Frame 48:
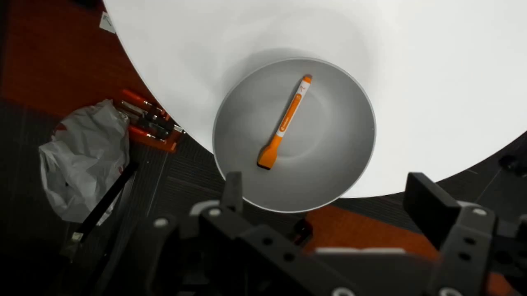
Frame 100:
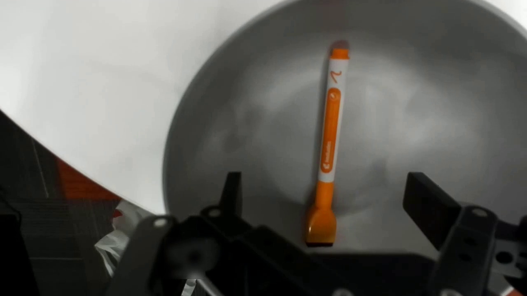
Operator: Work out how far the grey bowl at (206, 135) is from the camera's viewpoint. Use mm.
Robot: 143 millimetres
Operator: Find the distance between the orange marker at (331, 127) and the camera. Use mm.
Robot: 167 millimetres
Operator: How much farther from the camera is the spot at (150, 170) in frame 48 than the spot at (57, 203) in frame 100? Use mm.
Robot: 204 millimetres
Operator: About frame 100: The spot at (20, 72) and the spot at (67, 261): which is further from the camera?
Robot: The spot at (67, 261)
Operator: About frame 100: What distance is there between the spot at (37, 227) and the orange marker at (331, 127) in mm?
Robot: 1308 millimetres
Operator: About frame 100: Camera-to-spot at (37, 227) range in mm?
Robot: 1102 millimetres
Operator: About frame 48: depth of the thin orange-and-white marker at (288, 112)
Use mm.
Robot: 350 millimetres
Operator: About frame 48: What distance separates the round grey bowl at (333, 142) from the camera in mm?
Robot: 375 millimetres
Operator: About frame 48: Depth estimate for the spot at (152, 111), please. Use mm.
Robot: 1151 millimetres
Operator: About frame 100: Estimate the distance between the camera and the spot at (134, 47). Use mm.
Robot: 172 millimetres
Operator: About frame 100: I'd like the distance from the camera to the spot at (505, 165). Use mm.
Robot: 158 millimetres
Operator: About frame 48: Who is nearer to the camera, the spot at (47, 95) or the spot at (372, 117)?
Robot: The spot at (372, 117)
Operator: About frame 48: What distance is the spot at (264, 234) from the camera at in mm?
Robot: 94 millimetres
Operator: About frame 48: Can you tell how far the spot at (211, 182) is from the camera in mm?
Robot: 1324 millimetres
